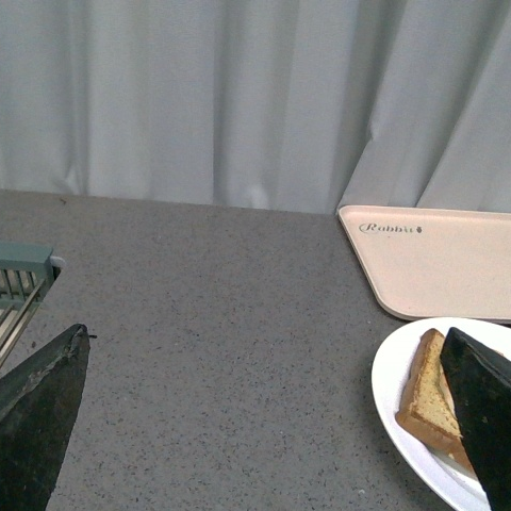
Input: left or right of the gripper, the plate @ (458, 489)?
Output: Right, that's it.
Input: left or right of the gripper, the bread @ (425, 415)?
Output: Right, that's it.
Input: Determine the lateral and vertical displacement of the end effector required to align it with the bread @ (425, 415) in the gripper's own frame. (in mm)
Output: You'd move 148 millimetres to the right and 197 millimetres down.
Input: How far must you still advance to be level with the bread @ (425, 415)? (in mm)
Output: 145 millimetres along the approach axis.
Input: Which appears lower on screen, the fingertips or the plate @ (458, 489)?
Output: In the photo, the plate @ (458, 489) appears lower than the fingertips.
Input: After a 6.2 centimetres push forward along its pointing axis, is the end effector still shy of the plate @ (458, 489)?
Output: Yes.
